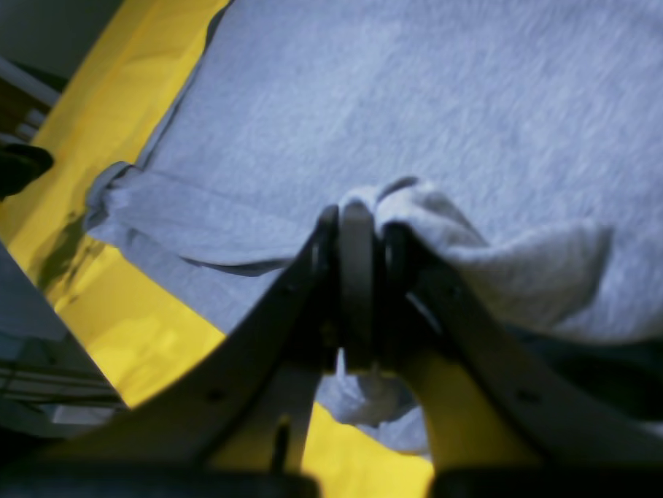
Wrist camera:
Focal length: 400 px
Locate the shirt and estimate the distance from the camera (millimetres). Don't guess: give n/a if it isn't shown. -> column 518, row 101, 252 millimeters
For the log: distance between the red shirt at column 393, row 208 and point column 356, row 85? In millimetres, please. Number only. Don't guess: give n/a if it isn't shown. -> n/a
